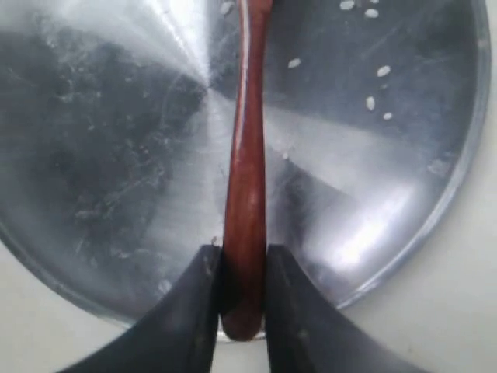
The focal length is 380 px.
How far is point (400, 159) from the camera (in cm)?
14.9
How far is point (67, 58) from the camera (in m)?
0.157
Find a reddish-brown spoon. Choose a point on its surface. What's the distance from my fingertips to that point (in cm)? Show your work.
Where the fingertips would meet: pixel (245, 272), depth ≈ 12.0 cm
Reddish-brown spoon: pixel (244, 240), depth ≈ 10.9 cm
Forward = object depth − fingertip depth = 10.9 − 12.0 = -1.1 cm
Right of the fingertips ≈ 0.0 cm
Down from the fingertips ≈ -1.2 cm
Distance = √(forward² + right² + down²) = √((-1.1)² + 0.0² + (-1.2)²) = 1.6 cm
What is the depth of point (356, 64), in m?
0.149
